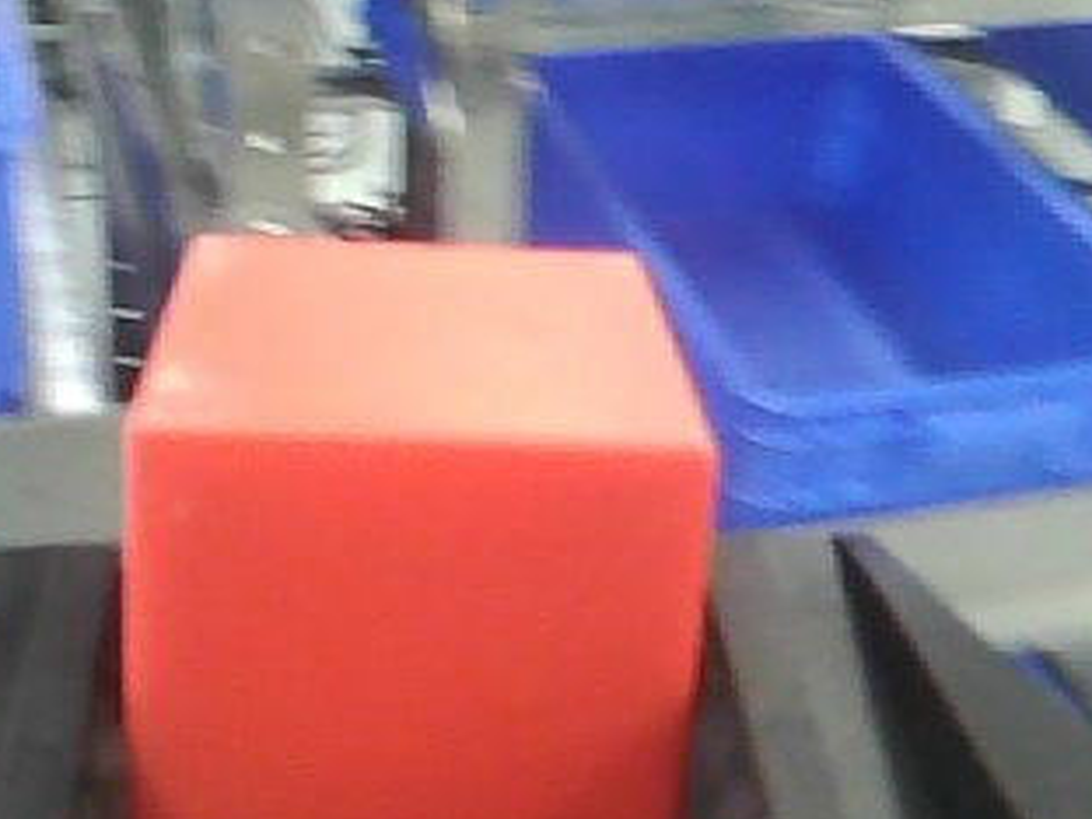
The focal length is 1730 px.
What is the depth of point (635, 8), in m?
0.87
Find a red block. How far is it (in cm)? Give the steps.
Position in the image: (425, 467)
Opposite edges: (126, 573), (703, 592)
Apparent size = sqrt((703 - 126)^2 + (592 - 573)^2) = 577 px
Actual size: about 3.4 cm
Depth = focal length * actual size / apparent size = 1730 * 3.4 / 577 = 10.2 cm
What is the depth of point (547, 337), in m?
0.11
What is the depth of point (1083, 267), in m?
1.19
